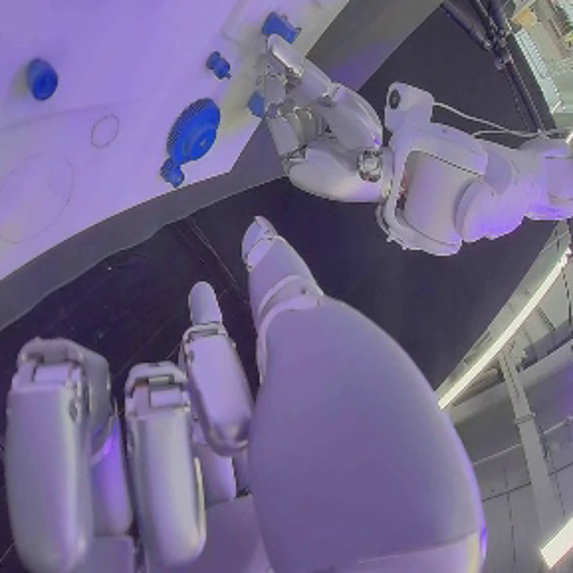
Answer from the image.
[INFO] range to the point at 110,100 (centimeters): 14.2
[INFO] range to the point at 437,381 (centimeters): 117.5
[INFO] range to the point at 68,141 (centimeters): 13.5
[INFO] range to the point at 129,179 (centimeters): 22.7
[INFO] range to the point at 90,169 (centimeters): 17.1
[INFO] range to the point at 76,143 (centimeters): 14.2
